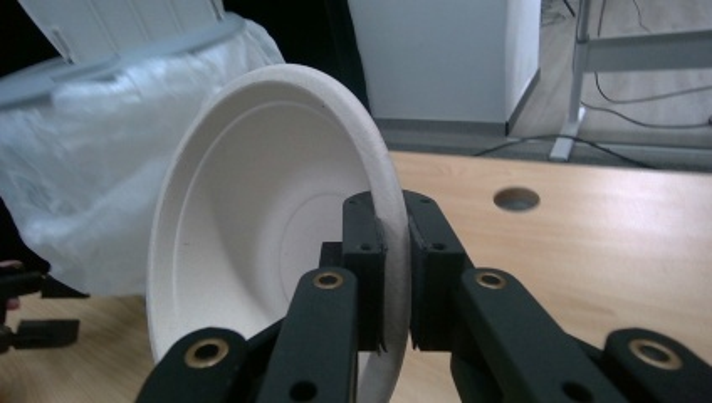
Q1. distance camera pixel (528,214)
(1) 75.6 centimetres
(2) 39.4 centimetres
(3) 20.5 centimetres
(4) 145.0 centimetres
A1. (2)

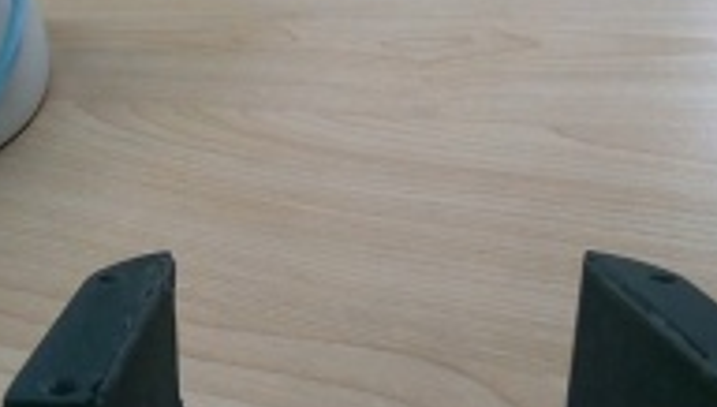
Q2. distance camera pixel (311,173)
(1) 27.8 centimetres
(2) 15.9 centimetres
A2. (1)

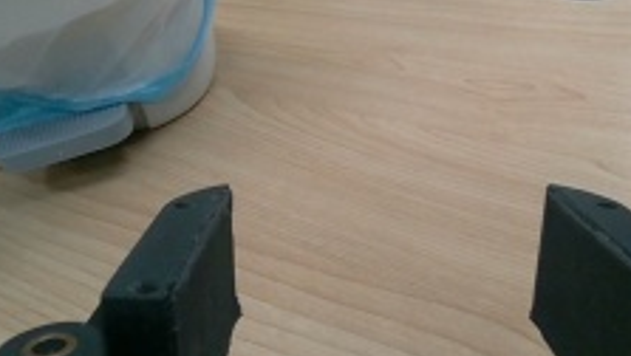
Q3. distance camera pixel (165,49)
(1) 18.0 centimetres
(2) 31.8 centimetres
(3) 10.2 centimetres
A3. (2)

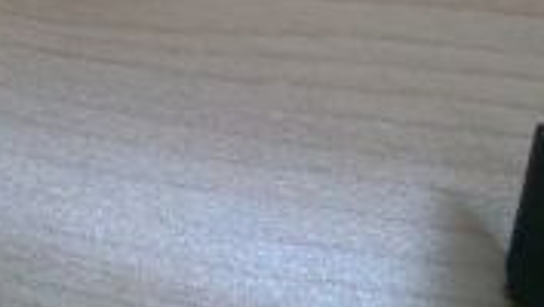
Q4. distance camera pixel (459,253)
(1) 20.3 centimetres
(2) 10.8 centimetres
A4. (2)

